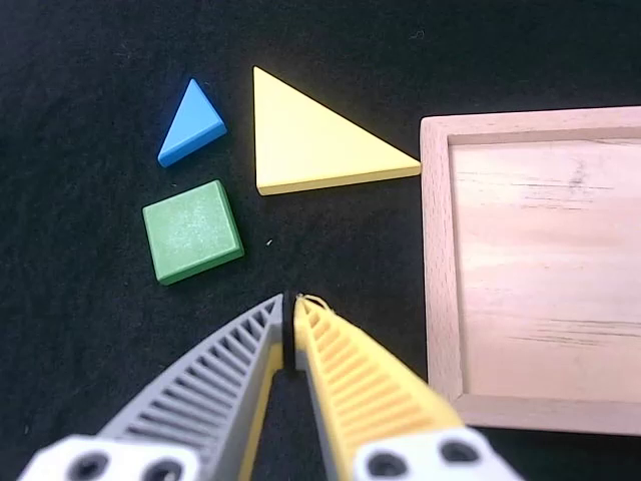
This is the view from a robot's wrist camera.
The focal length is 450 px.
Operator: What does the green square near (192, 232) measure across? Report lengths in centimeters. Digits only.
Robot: 3.5
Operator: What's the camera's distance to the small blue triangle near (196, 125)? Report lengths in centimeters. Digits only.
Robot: 20.7
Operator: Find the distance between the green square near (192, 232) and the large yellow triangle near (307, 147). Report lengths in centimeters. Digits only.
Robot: 6.1
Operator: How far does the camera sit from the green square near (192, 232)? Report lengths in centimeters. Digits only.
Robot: 18.5
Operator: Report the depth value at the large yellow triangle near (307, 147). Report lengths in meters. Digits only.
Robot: 0.197
